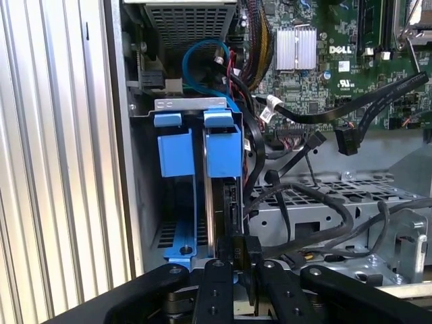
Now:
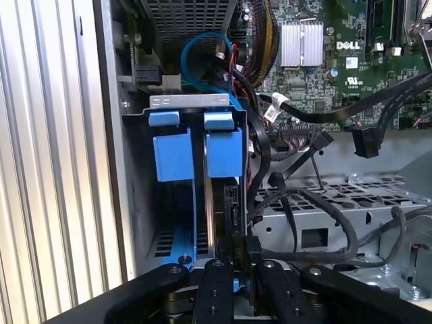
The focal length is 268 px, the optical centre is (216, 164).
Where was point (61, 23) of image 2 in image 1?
[68, 29]
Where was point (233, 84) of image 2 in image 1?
[230, 88]
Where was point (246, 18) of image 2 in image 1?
[243, 24]
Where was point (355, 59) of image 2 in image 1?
[347, 63]
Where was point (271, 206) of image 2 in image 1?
[267, 201]
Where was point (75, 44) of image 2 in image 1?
[82, 48]
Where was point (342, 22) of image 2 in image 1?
[335, 28]
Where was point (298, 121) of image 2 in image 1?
[292, 121]
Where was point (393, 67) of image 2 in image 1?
[383, 70]
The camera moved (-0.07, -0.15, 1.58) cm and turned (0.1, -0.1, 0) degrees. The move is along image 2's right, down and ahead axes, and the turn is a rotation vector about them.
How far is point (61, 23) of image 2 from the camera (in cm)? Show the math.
In image 1: (68, 29)
Lens distortion: small
Corrected for the turn = (68, 29) rotated by (-0.1, 0.1, 0) degrees = (69, 30)
Shift in x = 69 - 61 = 8 px, too small to triangulate
Estimated depth ≈ 27.3 cm
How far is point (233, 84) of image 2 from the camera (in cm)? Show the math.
In image 1: (230, 88)
Lens distortion: small
Corrected for the turn = (230, 88) rotated by (-0.1, 0.1, 0) degrees = (230, 88)
Shift in y = 88 - 84 = 4 px, too small to triangulate
Estimated depth ≈ 20.3 cm
